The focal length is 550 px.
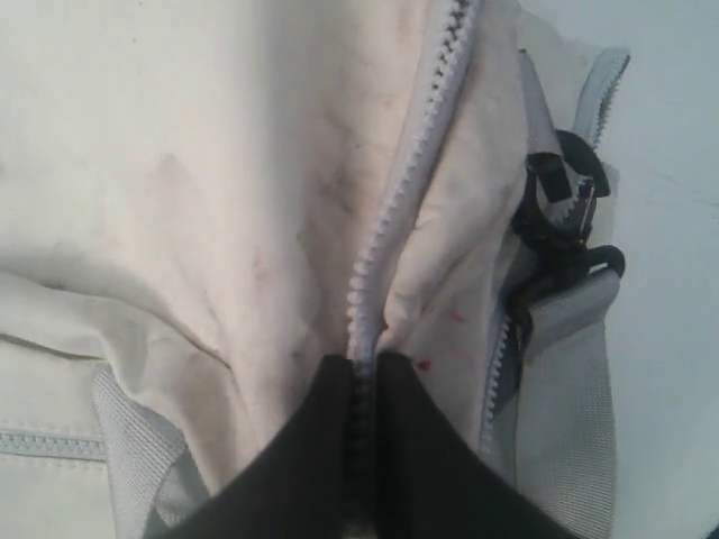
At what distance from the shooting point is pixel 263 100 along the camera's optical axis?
17.5 centimetres

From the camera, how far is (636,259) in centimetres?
33.8

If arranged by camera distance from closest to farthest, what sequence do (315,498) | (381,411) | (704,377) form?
(315,498), (381,411), (704,377)

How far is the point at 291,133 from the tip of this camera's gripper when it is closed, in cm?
8.8

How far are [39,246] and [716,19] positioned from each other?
1.376 feet

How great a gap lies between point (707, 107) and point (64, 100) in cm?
36.8

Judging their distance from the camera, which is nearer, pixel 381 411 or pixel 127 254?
pixel 381 411

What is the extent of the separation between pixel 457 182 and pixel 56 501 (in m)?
0.181

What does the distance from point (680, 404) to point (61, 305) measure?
0.326 m

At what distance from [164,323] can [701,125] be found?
345 mm

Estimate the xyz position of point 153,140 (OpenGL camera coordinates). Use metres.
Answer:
(-0.076, 0.038, -0.206)

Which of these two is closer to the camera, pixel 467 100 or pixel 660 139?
pixel 467 100

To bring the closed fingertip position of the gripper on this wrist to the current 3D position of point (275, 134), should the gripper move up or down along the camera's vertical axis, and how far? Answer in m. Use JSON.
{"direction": "up", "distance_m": 0.066}

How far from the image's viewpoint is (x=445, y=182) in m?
0.122

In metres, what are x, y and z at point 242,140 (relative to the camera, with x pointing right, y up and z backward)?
(-0.036, 0.033, -0.175)

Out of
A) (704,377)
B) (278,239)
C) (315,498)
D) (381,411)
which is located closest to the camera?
(315,498)

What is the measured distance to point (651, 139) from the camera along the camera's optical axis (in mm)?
353

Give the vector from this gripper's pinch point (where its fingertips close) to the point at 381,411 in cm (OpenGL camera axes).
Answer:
(0.3, 0.2, 2.2)

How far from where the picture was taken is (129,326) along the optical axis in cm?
19.5

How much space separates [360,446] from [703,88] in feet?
1.213

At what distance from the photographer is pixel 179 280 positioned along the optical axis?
19.6cm

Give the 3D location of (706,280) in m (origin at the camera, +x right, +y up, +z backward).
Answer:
(0.212, -0.022, -0.340)

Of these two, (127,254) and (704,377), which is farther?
(704,377)

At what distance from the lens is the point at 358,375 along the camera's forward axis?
0.107m

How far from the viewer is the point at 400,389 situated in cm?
9.9

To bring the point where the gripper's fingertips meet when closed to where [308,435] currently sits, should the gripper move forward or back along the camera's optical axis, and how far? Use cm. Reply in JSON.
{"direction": "back", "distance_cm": 3.6}

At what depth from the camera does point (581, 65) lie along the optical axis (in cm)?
35.0
